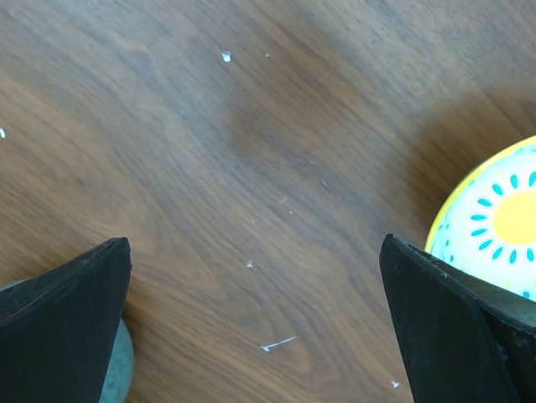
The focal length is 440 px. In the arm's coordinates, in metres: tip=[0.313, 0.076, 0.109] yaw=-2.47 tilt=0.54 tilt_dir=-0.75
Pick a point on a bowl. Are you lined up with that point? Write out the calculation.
Bowl: at (522, 224)
Going straight down, the gripper lands at: (271, 165)
Error right in the picture ≈ 0.135 m
Error up in the picture ≈ -0.025 m
Picture right, in the arm's axes = (cos(yaw), sin(yaw)) = (cos(-2.47), sin(-2.47)) = (-0.783, -0.622)
Picture up, in the arm's axes = (-sin(yaw), cos(yaw)) = (0.622, -0.783)
Move = error right * picture right + error up * picture up = 0.135 * (-0.783, -0.622) + (-0.025) * (0.622, -0.783) = (-0.121, -0.064) m
Target = tip + move = (0.313, 0.076) + (-0.121, -0.064) = (0.192, 0.012) m
Distance to move = sqrt((-0.121)^2 + (-0.064)^2) = 0.137 m
Lined up (within 0.02 m)? 0.137 >= 0.02, so no
